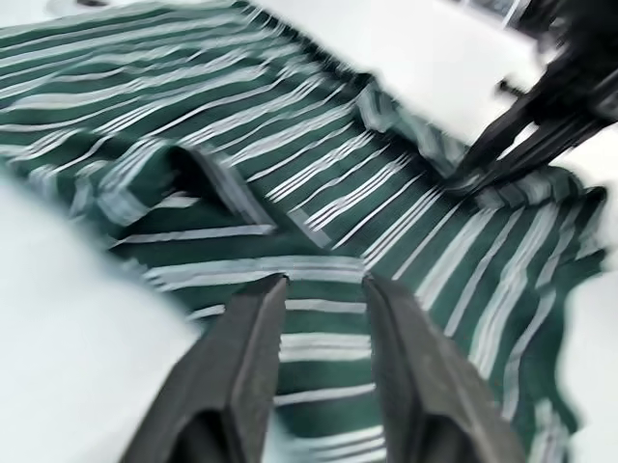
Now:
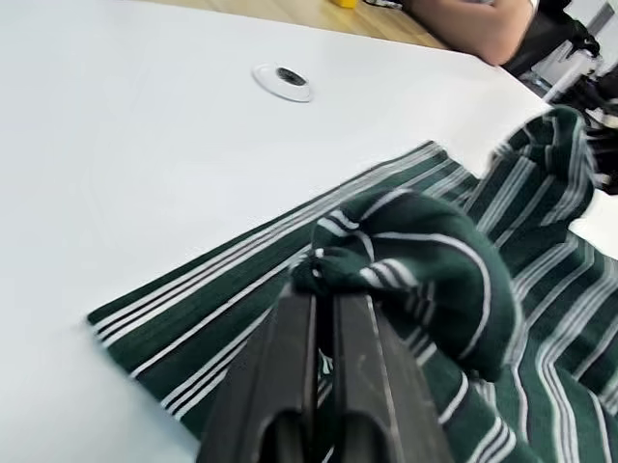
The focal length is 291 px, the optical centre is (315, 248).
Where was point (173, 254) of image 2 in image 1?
out of view
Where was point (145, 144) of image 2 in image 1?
out of view
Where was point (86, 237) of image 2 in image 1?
out of view
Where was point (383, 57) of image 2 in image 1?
out of view
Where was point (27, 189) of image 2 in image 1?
out of view
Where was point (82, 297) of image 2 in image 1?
out of view
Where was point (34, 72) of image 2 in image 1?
out of view
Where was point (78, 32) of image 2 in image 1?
out of view
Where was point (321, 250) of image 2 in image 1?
moved
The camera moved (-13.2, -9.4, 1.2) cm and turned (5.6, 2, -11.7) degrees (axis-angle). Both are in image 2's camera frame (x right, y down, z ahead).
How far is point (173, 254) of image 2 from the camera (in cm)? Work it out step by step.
In image 1: out of view, so can't triangulate
Estimated depth ≈ 14.1 cm
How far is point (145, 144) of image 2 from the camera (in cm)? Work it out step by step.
In image 1: out of view, so can't triangulate
Estimated depth ≈ 17.4 cm
